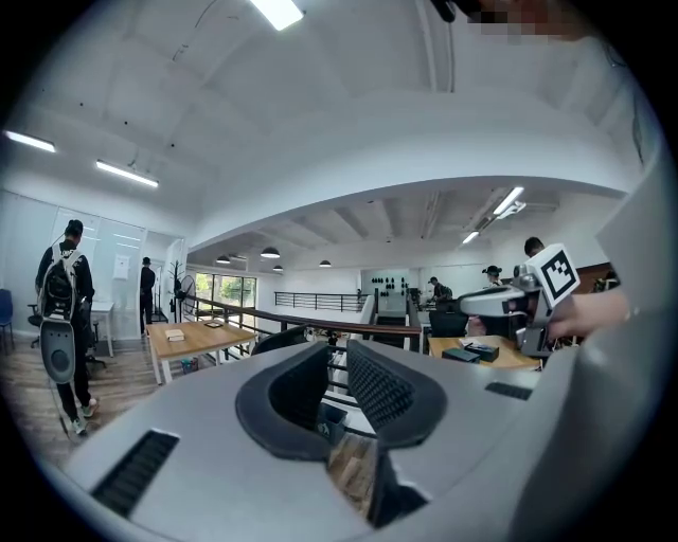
What's the front-to-back distance from the spot at pixel <354, 200> to the spot at pixel <230, 149>, relative to the camera? Use meters. Round it.
0.7 m.

Where along the depth axis is the desk located at <195, 337>, counting from the camera? Use meters. Round it.
1.2 m.

Along the viewing direction, how far away is the spot at pixel <225, 307>? Use meters. Round it.
2.1 m.

In this picture, how far from the camera is the spot at pixel <398, 124>? Use meters. Round it.
1.2 m.

How far away from the viewer does the spot at pixel <387, 219> sit? Use meters. Round it.
5.1 m.

Looking at this photo, what's the depth of the spot at pixel <470, 186>? Use meters. Round it.
1.0 m.

Straight-line distance, the desk located at <195, 337> to the spot at pixel <354, 200>? Use meters. Round it.
2.1 m.

So how far is the spot at pixel <225, 307> from the spot at pixel <353, 402>? Use meters. Round it.
2.2 m.

